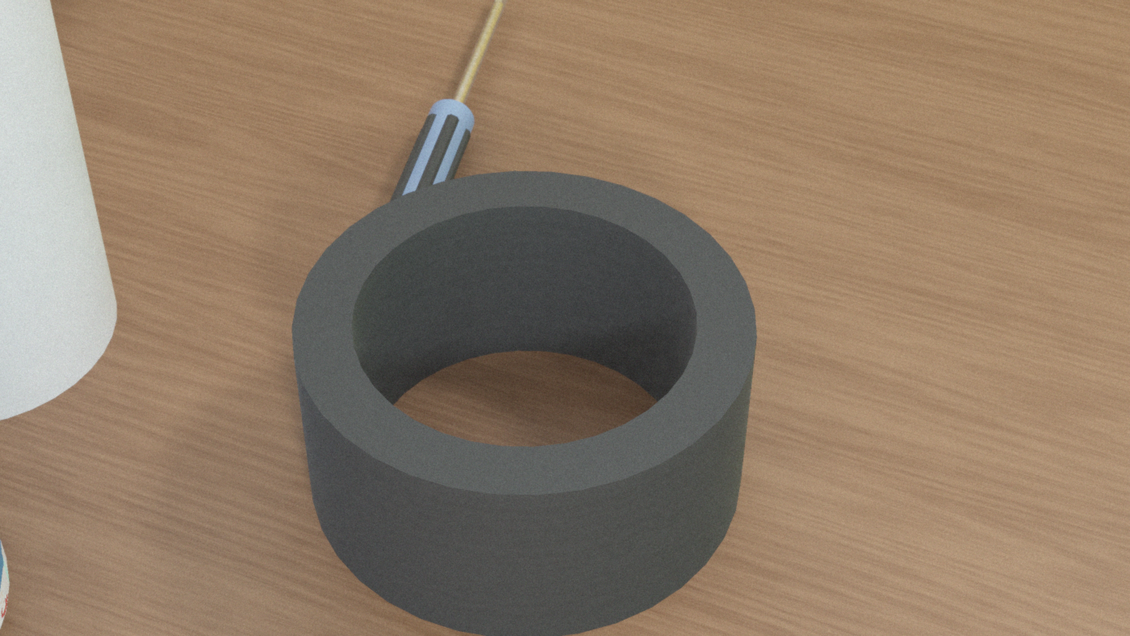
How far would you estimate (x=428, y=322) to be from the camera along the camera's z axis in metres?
0.451

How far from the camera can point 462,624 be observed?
0.405 metres

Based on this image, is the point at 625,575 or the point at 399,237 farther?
the point at 399,237

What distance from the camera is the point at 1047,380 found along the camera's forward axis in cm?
46.4

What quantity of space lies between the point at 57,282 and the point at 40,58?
0.058 m

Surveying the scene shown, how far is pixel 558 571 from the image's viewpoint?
0.391 metres

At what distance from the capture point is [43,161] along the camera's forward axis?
0.419 meters

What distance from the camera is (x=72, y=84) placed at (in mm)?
549

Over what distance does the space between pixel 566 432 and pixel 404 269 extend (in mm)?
57

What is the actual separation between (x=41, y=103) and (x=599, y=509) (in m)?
0.154

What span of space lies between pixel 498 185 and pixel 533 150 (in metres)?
0.088

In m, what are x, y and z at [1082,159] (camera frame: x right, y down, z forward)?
(0.147, -0.045, 0.527)

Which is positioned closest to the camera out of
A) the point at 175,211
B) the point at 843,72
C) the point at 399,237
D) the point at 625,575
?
the point at 625,575

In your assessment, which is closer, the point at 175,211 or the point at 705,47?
the point at 175,211

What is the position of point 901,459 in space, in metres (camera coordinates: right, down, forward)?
(0.080, 0.034, 0.445)

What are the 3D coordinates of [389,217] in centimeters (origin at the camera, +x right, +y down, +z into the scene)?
(-4.1, -2.3, 43.3)

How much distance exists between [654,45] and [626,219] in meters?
0.145

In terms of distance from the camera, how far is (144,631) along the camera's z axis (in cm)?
40.7

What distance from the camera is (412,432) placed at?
0.385 m

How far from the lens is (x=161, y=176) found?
519mm

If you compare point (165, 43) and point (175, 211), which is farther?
point (165, 43)

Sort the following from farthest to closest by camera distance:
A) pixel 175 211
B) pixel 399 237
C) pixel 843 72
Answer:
pixel 843 72 > pixel 175 211 > pixel 399 237

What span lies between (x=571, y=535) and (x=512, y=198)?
93 mm
